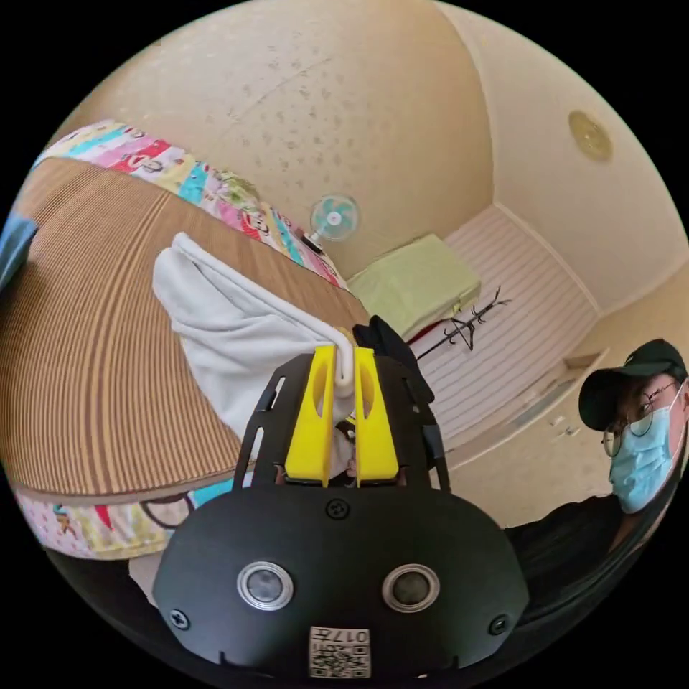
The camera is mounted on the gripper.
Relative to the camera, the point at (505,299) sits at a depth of 2.05m.
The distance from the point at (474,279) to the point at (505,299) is 0.55m.
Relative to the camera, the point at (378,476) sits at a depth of 0.06m.
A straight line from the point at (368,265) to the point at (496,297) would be 1.66m long.
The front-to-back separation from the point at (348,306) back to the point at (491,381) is 0.89m.
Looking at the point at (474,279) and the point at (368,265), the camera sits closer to the point at (474,279).
